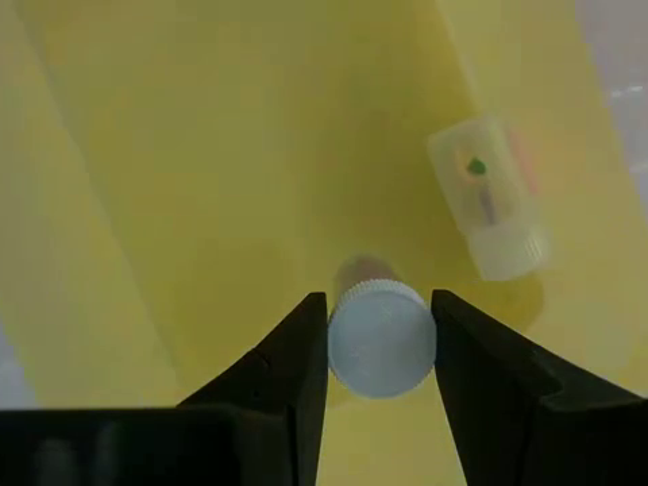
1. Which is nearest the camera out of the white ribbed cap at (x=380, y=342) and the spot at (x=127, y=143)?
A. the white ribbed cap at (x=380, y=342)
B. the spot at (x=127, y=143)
A. the white ribbed cap at (x=380, y=342)
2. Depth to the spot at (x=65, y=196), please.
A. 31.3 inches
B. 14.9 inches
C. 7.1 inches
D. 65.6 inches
C. 7.1 inches
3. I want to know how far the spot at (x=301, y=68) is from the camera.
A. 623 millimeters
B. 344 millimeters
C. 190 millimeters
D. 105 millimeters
C. 190 millimeters
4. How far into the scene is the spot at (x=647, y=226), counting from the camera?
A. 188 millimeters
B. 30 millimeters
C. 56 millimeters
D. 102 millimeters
A. 188 millimeters
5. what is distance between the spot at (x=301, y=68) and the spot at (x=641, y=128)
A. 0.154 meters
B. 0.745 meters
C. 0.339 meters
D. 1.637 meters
A. 0.154 meters
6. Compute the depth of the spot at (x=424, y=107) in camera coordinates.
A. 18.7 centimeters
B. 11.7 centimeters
A. 18.7 centimeters
